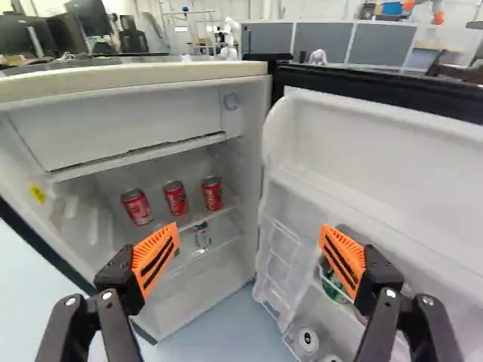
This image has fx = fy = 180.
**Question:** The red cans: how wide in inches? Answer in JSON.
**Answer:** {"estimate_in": 2.1}

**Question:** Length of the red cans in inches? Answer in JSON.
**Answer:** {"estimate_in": 4.4}

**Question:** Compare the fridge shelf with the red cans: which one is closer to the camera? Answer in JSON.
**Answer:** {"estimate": "red cans"}

